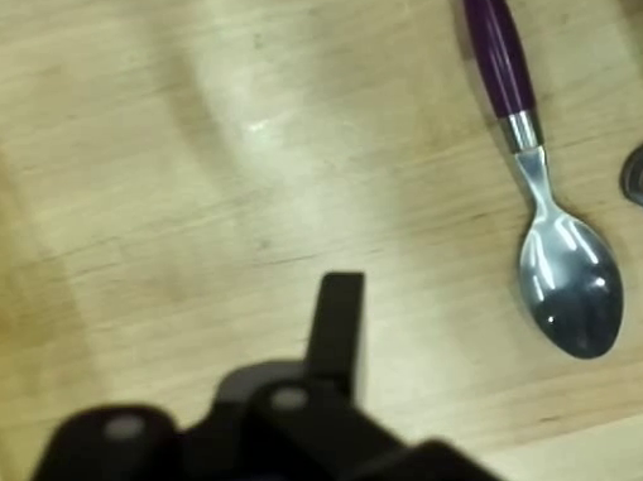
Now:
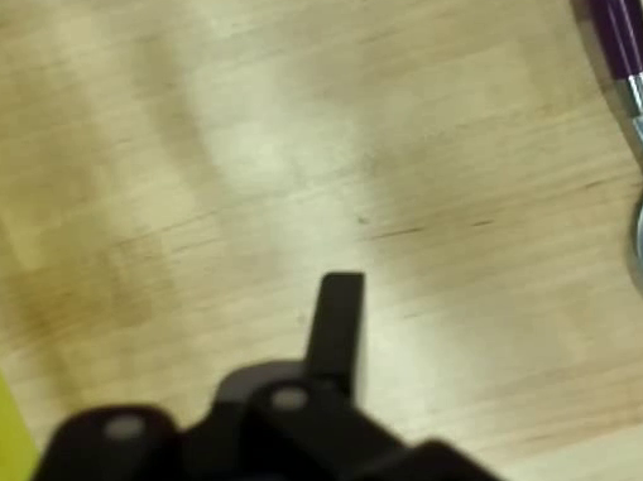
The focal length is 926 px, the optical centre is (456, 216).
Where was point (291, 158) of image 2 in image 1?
[188, 187]
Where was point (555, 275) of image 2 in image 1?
[443, 302]
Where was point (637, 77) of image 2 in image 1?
[517, 116]
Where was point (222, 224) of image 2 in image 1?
[123, 248]
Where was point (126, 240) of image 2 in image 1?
[31, 263]
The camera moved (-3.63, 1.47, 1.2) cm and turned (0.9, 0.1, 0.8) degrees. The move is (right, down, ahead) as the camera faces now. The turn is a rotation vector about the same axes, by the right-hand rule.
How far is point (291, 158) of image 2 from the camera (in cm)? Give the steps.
Same point in image 1: (188, 187)
Lens distortion: small
With the camera's turn undone = (188, 187) rotated by (-0.9, -0.1, -0.8) degrees = (186, 205)
Disparity in x = 186 - 291 = -105 px
Pixels from centre = 186 - 456 = -270 px
Depth = (focal length * move right - pixels from centre * move ahead) / disparity = (926 * (-3.63) - (-270) * 1.2) / (-105) = (-3361.38 - (-324)) / (-105) = -3037.38 / (-105) = 28.9 cm
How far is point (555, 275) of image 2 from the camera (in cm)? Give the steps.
Same point in image 1: (443, 302)
Lens distortion: small
With the camera's turn undone = (443, 302) rotated by (-0.9, -0.1, -0.8) degrees = (443, 317)
Disparity in x = 443 - 555 = -112 px
Pixels from centre = 443 - 456 = -13 px
Depth = (focal length * move right - pixels from centre * move ahead) / disparity = (926 * (-3.63) - (-13) * 1.2) / (-112) = (-3361.38 - (-15.6)) / (-112) = -3345.78 / (-112) = 29.9 cm
